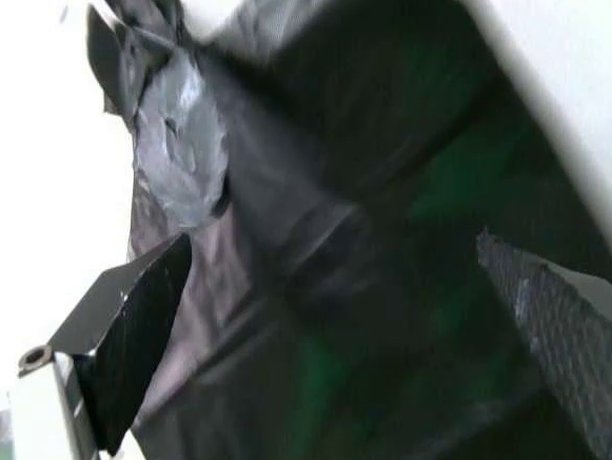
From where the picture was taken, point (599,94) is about 15.5 cm away.
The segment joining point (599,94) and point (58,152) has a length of 34.4 cm.
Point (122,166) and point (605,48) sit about 28.2 cm from each other.
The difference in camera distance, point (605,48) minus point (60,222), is -12.6 cm.
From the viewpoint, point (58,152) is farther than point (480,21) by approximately 10.2 cm.
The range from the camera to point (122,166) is 24.8 cm.
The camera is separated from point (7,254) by 30.6 cm.
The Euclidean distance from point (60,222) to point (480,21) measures 31.5 cm.
